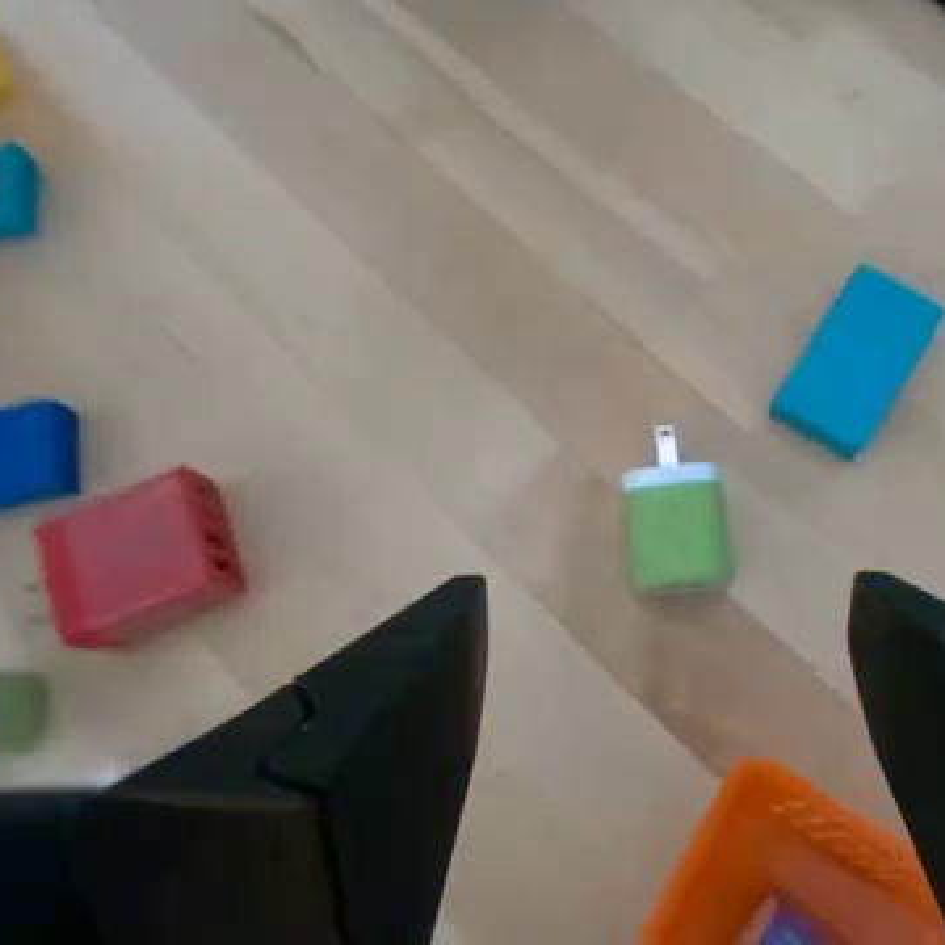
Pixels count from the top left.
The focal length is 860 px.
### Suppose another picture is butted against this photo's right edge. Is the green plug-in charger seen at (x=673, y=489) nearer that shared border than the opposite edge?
yes

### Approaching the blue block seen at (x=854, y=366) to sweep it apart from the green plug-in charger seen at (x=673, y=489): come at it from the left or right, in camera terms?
left

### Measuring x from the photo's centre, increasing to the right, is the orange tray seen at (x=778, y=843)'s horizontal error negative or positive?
positive

